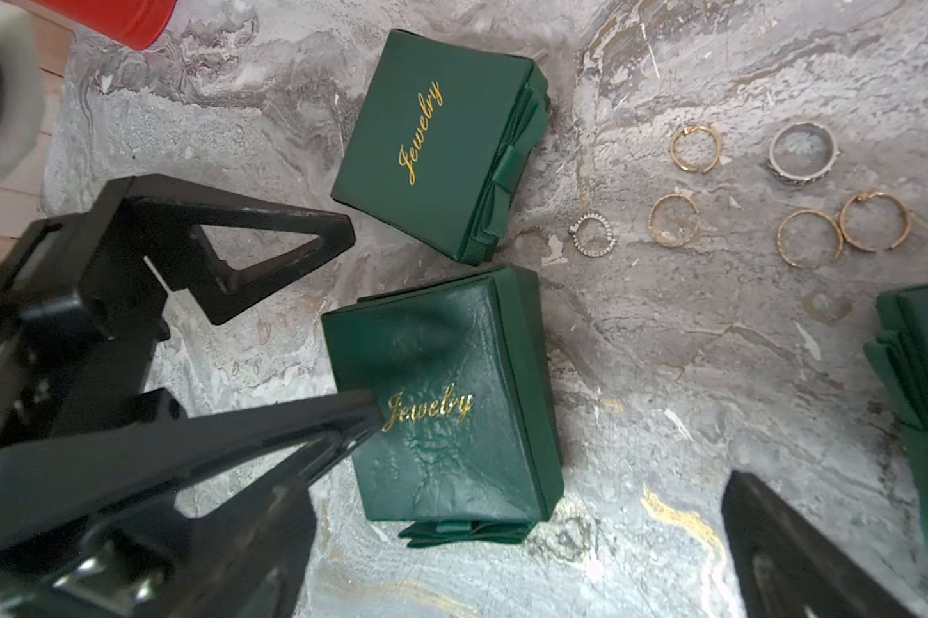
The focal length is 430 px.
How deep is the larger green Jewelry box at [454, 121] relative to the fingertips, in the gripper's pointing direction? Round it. Roughly 13 centimeters.
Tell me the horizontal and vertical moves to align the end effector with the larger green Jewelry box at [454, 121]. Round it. Left: 3 centimeters, up: 5 centimeters.
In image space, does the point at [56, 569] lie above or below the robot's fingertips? Below.
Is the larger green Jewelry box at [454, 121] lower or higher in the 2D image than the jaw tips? Higher.
